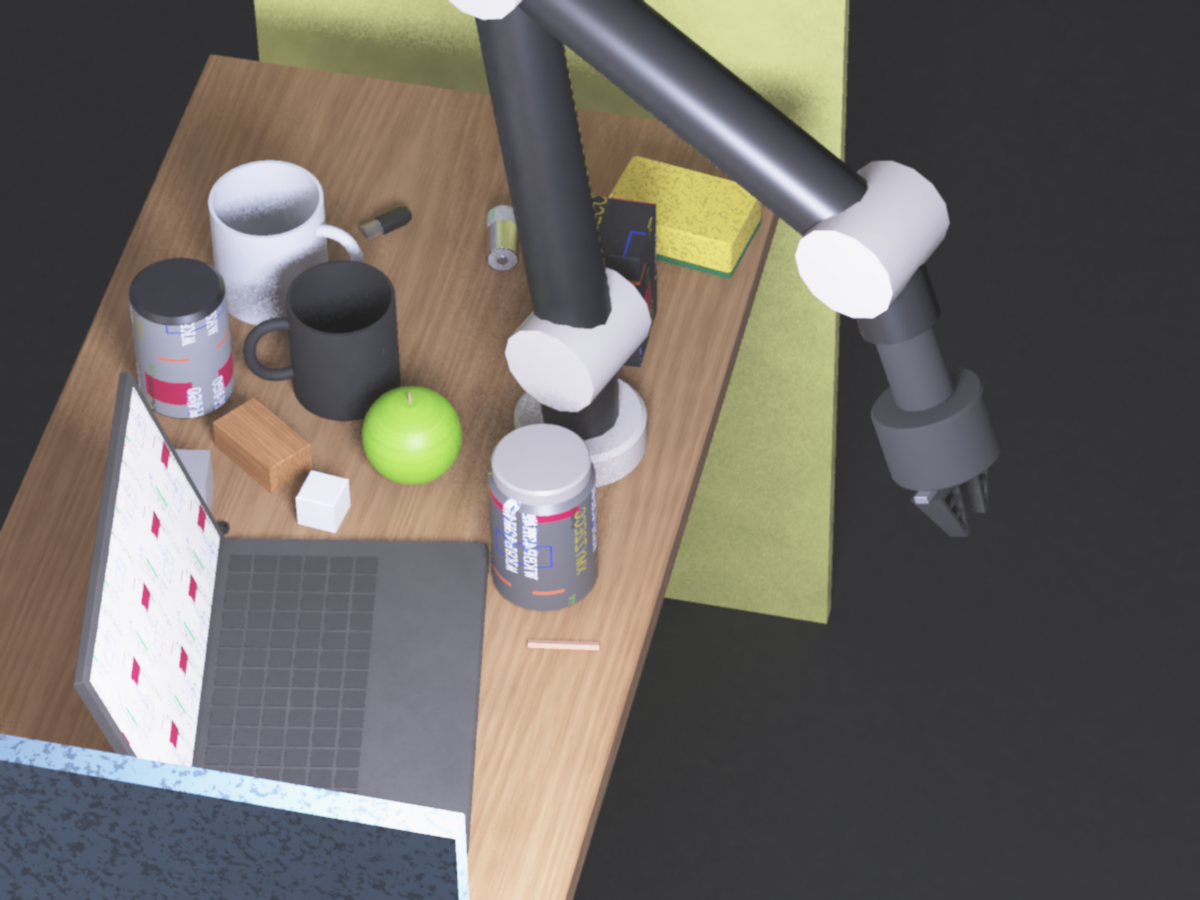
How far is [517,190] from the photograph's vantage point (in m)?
3.498

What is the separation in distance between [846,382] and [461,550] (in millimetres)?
1262

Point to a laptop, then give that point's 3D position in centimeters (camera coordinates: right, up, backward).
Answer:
(276, 640), at (-23.9, -14.1, -354.6)

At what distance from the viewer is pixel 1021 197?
4998mm

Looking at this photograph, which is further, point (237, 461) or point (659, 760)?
point (659, 760)

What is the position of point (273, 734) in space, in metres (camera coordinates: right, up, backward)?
(-0.237, -0.206, -3.482)

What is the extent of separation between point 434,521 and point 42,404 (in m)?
1.242

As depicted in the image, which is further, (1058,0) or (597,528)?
(1058,0)

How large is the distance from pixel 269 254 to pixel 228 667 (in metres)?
0.377

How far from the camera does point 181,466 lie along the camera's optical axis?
11.686ft

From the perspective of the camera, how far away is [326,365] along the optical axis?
3.680 metres

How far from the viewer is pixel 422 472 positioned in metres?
3.637

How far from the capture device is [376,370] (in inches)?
145.46

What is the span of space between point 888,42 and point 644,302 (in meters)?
1.614

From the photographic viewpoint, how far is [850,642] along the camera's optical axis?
4569mm

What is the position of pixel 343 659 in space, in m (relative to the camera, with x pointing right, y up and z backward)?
(-0.189, -0.154, -3.533)

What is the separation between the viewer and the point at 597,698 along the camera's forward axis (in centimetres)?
351.9
